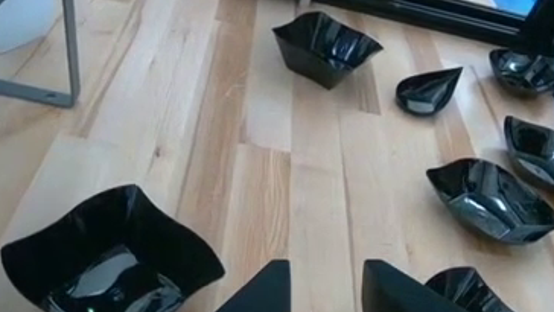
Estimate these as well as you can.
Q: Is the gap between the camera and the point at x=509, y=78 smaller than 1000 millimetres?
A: yes
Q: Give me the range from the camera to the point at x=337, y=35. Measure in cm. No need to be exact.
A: 51 centimetres
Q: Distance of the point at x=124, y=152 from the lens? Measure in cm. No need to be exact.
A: 36 centimetres
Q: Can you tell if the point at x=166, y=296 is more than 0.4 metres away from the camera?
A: no
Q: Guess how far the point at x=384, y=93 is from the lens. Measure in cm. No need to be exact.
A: 50 centimetres
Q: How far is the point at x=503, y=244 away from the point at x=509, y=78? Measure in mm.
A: 256 millimetres
